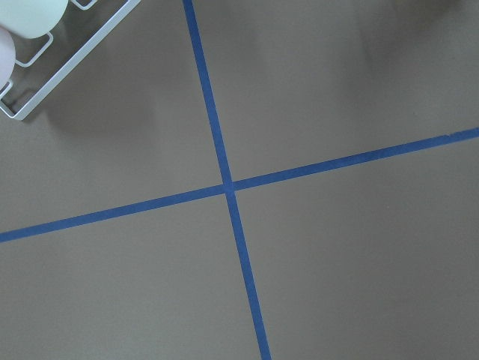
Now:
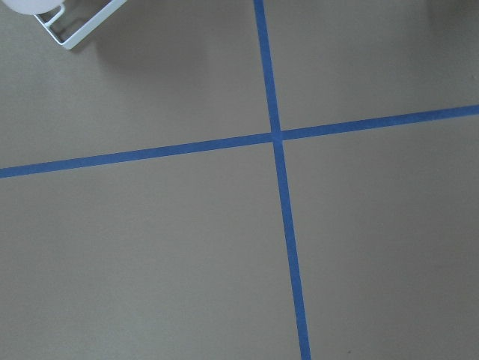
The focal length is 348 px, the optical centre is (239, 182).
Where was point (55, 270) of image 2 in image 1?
[24, 336]
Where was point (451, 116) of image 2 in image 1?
[396, 154]
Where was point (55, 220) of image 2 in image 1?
[20, 287]
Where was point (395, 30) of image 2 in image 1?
[334, 75]
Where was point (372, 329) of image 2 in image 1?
out of view
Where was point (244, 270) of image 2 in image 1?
[208, 321]
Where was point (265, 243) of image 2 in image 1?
[226, 293]
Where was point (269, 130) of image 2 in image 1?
[220, 182]
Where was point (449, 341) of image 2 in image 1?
out of view
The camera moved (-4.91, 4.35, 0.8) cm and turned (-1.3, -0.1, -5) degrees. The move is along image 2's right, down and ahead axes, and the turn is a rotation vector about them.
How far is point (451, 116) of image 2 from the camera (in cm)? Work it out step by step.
Match in image 1: (396, 154)
Lens distortion: small
Without the rotation = (396, 154) rotated by (1.3, 0.1, 5) degrees = (399, 160)
Shift in x = 399 - 451 = -52 px
Pixels from centre = 399 - 239 = 160 px
Depth = (focal length × move right - pixels from centre × move ahead) / shift = (348 × (-4.91) - 160 × 0.8) / (-52) = (-1708.68 - 128) / (-52) = -1836.68 / (-52) = 35.3 cm
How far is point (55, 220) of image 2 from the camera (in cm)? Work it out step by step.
Match in image 1: (20, 287)
Lens distortion: small
Without the rotation = (20, 287) rotated by (1.3, 0.1, 5) degrees = (14, 259)
Shift in x = 14 - 55 = -41 px
Pixels from centre = 14 - 239 = -225 px
Depth = (focal length × move right - pixels from centre × move ahead) / shift = (348 × (-4.91) - (-225) × 0.8) / (-41) = (-1708.68 - (-180)) / (-41) = -1528.68 / (-41) = 37.3 cm
